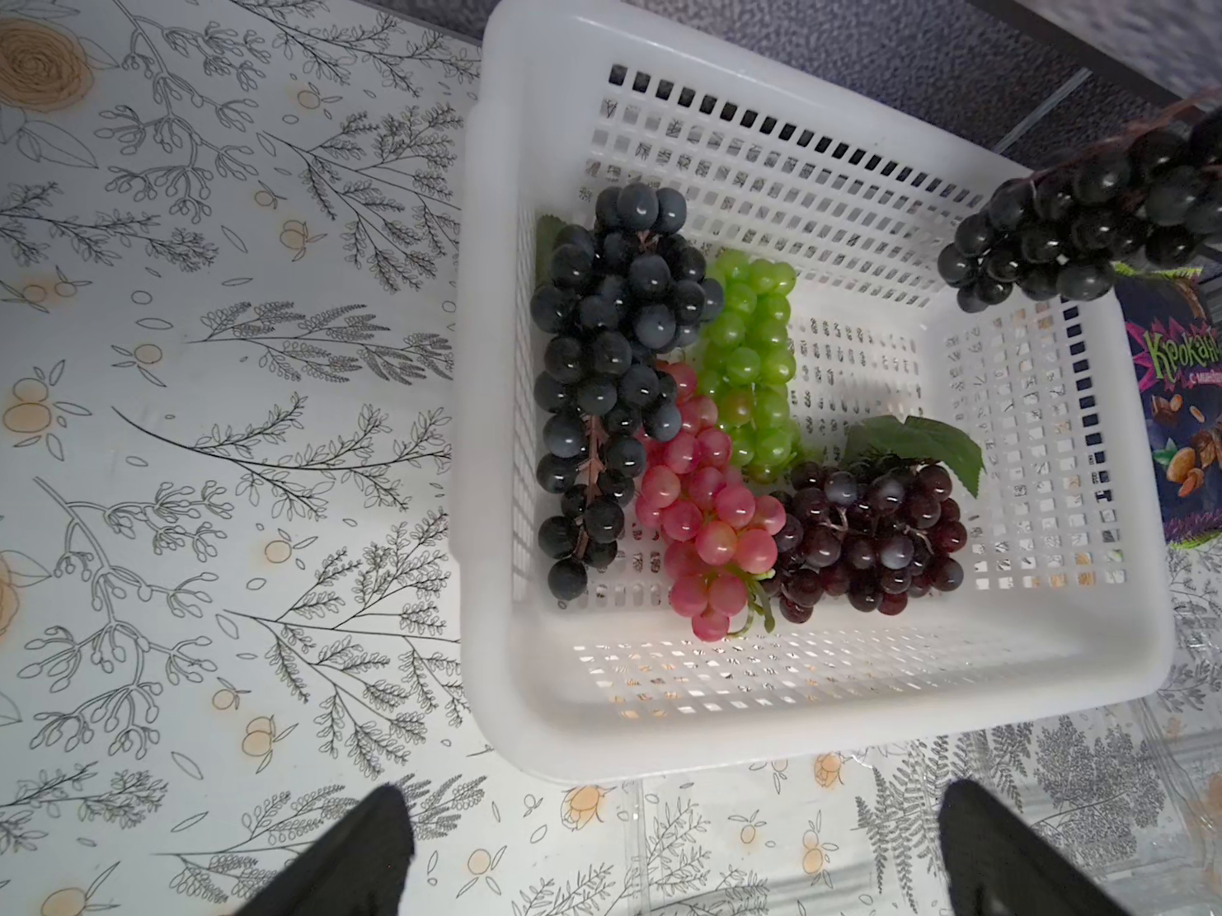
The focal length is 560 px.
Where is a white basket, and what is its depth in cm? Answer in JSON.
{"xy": [816, 180], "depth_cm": 28.6}
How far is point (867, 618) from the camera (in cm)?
33.9
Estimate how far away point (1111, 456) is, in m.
0.307
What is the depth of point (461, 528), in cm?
16.0
